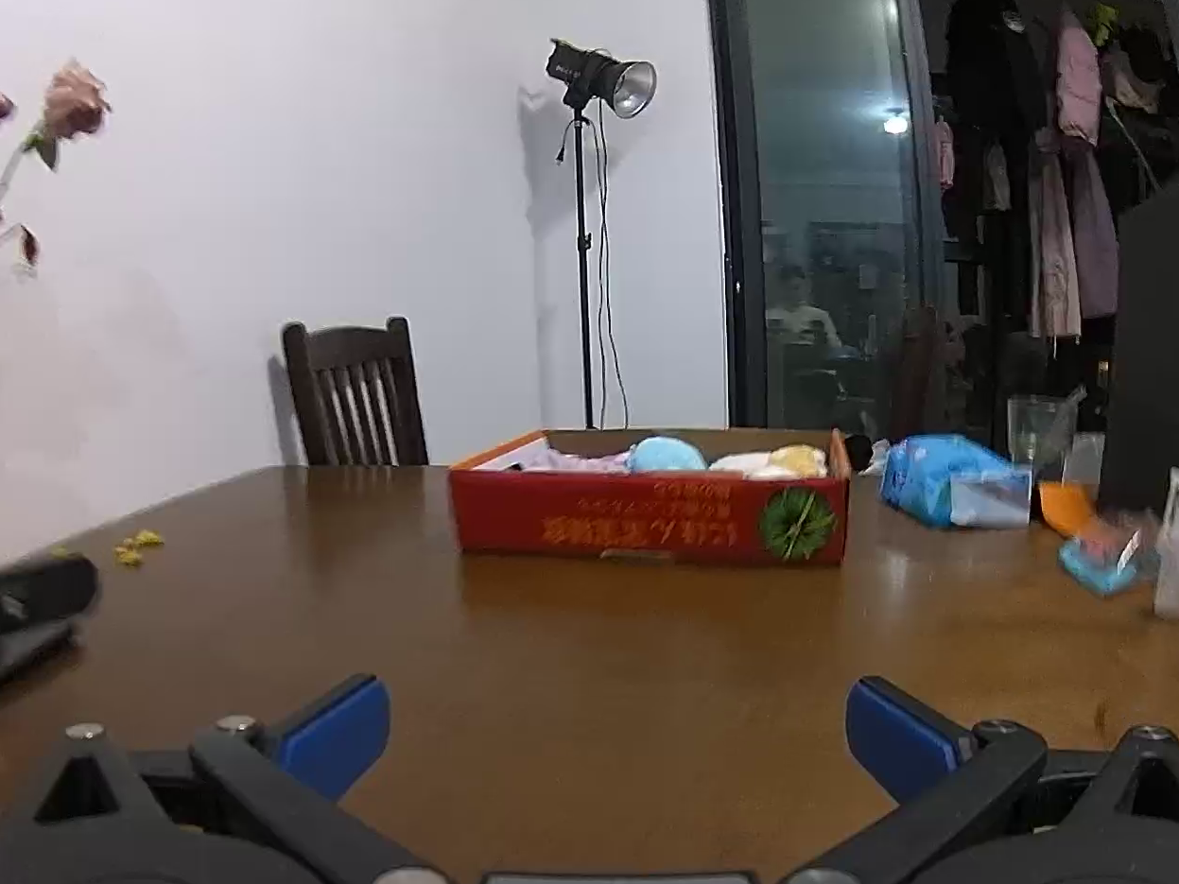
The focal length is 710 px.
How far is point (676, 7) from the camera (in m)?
1.79
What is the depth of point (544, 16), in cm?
188.1
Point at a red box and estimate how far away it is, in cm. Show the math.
Location: (700, 518)
Endpoints: (450, 489), (848, 498)
Size in pixels = √((848 - 450)² + (498 - 489)²) = 398 px
Physical size ≈ 31.6 cm
Distance from the camera = focal length · physical size / size in pixels = 710 · 31.6 / 398 = 56.4 cm
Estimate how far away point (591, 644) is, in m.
0.41
